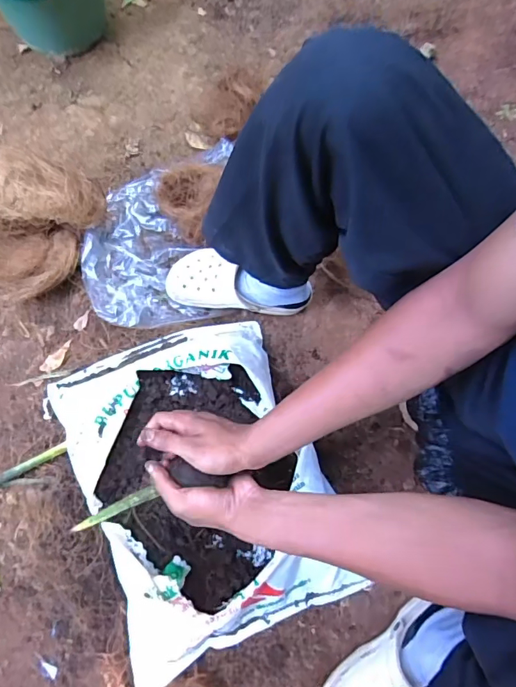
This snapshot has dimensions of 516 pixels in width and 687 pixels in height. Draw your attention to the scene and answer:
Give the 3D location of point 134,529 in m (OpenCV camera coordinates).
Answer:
(-0.177, 0.263, 0.652)

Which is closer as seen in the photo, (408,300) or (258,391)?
(408,300)

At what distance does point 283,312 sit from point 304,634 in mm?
470

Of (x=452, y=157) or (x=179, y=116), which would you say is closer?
(x=452, y=157)

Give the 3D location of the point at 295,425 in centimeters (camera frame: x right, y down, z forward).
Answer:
(3.7, 8.0, 45.3)

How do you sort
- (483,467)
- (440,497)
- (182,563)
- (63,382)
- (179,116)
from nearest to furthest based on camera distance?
1. (440,497)
2. (483,467)
3. (182,563)
4. (63,382)
5. (179,116)

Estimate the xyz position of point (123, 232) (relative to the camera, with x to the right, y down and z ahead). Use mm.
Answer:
(-241, -201, 785)

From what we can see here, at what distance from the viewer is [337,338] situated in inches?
29.90

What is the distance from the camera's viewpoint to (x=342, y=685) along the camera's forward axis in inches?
24.01

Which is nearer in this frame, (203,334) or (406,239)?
(406,239)

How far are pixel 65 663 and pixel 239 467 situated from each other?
1.432 ft

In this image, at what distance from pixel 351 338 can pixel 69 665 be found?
0.63m

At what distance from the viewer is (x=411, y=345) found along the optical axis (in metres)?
0.40

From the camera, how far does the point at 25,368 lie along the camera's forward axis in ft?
2.38

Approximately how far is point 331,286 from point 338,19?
65.6cm

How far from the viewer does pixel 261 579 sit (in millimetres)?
612

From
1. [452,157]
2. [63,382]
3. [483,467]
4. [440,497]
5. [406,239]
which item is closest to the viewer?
[452,157]

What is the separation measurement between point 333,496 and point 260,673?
36.3 cm

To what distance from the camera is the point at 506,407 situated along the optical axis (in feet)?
1.36

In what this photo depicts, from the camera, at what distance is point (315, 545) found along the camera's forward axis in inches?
16.95

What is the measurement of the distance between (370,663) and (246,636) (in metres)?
0.16

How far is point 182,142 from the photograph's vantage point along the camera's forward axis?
0.83 m

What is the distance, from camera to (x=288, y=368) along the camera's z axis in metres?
0.74
